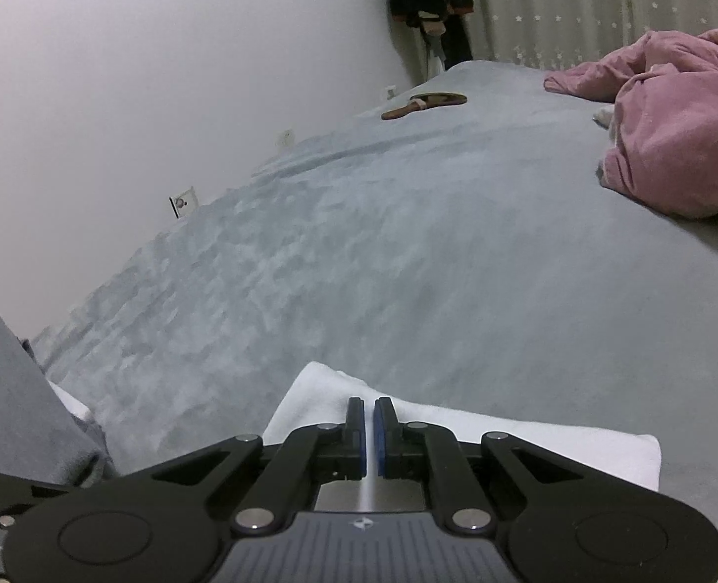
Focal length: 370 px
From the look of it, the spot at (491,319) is 21.3 cm from the camera.
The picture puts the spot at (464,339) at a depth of 20.7 cm.
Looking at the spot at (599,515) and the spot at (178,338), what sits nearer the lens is the spot at (599,515).
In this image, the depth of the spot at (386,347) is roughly 21.3 cm.
